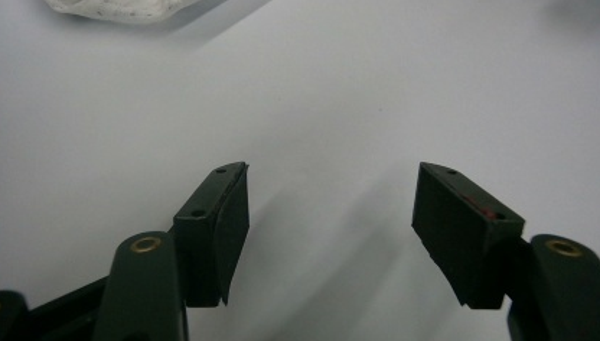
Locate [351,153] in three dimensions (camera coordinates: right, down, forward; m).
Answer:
(0.022, -0.007, 0.133)

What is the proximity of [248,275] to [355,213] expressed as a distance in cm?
4.7

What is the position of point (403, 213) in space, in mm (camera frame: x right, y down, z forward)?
(41, 17, 125)

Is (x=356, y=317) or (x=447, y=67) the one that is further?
(x=447, y=67)

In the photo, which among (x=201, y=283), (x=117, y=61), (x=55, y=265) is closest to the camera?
(x=201, y=283)

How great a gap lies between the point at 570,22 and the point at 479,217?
185 mm

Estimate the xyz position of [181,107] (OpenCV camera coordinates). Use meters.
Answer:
(-0.052, -0.027, 0.136)

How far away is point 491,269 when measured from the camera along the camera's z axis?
0.068 metres

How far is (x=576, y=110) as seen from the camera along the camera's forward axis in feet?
0.511

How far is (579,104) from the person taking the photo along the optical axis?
15.7 cm

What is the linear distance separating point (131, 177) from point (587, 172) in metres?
0.199

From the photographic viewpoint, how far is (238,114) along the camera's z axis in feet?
0.447

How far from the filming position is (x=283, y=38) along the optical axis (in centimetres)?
15.3

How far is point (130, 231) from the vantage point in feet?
0.374

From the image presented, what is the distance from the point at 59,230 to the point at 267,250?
0.075 meters

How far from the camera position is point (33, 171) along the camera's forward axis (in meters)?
0.120

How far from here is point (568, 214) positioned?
13.3 cm

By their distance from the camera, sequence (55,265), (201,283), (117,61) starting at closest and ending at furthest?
(201,283), (55,265), (117,61)

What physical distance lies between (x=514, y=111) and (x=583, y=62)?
0.198ft

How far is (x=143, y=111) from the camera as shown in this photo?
133mm

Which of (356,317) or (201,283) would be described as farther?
(356,317)

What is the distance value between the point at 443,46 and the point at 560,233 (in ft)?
0.332

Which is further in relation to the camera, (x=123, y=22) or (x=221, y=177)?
(x=123, y=22)
